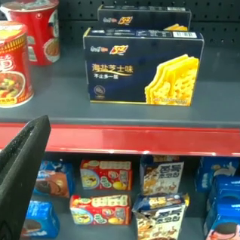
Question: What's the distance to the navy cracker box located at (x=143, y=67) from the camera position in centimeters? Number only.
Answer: 33.4

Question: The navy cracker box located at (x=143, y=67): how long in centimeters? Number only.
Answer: 15.5

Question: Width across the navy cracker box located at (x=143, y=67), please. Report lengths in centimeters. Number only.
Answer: 10.1

